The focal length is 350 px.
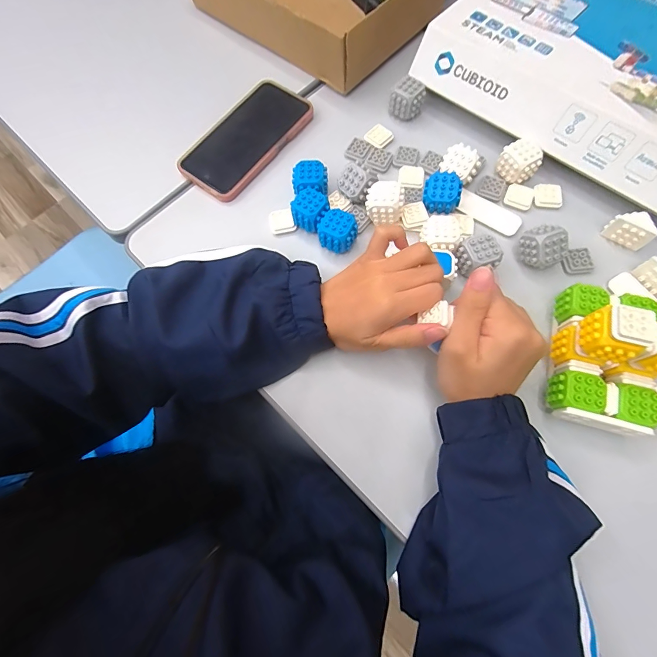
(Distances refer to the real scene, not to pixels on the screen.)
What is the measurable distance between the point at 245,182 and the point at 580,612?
473 millimetres

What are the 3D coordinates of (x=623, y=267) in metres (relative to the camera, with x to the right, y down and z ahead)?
(0.298, -0.061, 0.356)

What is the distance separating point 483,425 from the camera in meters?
0.26

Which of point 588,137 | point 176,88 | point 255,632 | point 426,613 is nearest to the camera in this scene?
point 255,632

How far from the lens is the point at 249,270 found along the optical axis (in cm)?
31.9

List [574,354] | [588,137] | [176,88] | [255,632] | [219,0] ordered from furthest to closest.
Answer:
[176,88]
[219,0]
[588,137]
[574,354]
[255,632]

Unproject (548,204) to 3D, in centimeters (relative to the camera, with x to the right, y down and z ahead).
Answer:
(23.7, -13.3, 37.9)

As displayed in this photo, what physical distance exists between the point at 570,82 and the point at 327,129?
0.856 feet

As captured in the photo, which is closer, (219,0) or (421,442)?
(421,442)

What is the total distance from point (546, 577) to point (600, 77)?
0.45 meters

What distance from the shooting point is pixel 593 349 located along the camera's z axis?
265 millimetres

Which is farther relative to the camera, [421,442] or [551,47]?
[551,47]

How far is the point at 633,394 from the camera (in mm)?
276

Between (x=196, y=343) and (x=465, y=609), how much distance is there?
27.8 centimetres

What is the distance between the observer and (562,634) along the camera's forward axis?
22.0 cm

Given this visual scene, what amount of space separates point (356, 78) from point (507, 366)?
15.79 inches

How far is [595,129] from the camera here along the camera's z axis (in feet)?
1.14

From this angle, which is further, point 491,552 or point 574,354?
point 574,354

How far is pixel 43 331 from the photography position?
292 millimetres

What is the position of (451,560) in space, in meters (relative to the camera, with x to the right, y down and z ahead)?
(0.082, 0.155, 0.236)

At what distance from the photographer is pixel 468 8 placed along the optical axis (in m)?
0.40

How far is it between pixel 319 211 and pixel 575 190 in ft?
0.91

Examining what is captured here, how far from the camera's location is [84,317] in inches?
11.58
